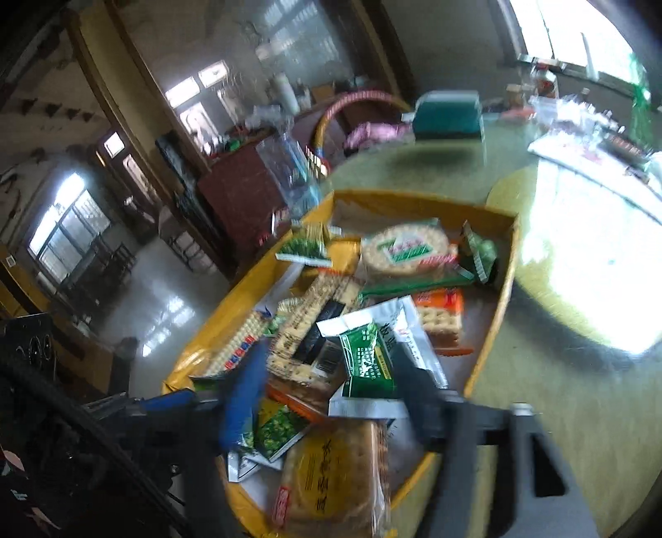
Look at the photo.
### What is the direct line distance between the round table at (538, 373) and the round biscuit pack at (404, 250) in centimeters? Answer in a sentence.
The distance of the round table at (538, 373) from the round biscuit pack at (404, 250) is about 16.2 cm.

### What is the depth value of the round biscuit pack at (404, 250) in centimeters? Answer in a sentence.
Seen from the camera, the round biscuit pack at (404, 250) lies at a depth of 20.1 cm.

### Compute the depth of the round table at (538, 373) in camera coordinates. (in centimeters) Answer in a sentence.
The range from the camera to the round table at (538, 373) is 14.9 cm.

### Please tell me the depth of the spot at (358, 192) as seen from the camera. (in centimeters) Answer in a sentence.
From where the picture was taken, the spot at (358, 192) is about 29.5 cm away.

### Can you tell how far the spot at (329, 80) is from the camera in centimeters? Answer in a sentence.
From where the picture was taken, the spot at (329, 80) is about 115.8 cm away.

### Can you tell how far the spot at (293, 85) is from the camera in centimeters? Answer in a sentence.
The range from the camera to the spot at (293, 85) is 108.0 cm.

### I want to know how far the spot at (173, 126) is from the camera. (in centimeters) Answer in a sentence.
From where the picture was taken, the spot at (173, 126) is about 86.3 cm away.

